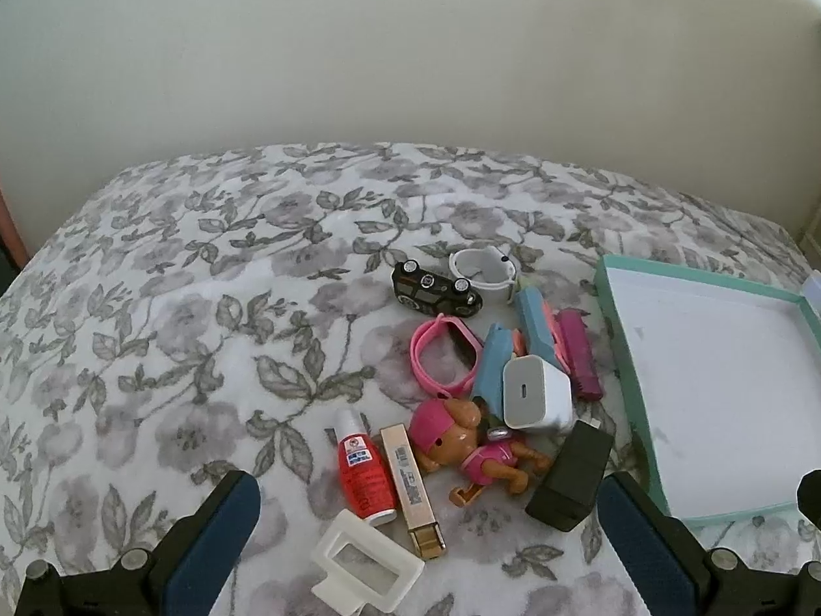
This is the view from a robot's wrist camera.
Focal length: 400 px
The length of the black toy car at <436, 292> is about 7.1 cm.
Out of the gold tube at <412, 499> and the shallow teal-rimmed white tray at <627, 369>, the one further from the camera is the shallow teal-rimmed white tray.
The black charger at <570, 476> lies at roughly 19.1 cm from the camera.
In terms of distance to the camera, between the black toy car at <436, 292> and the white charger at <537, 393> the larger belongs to the black toy car.
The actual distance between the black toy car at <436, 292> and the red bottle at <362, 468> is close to 14.1 cm.
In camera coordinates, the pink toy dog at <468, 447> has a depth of 21.8 cm.
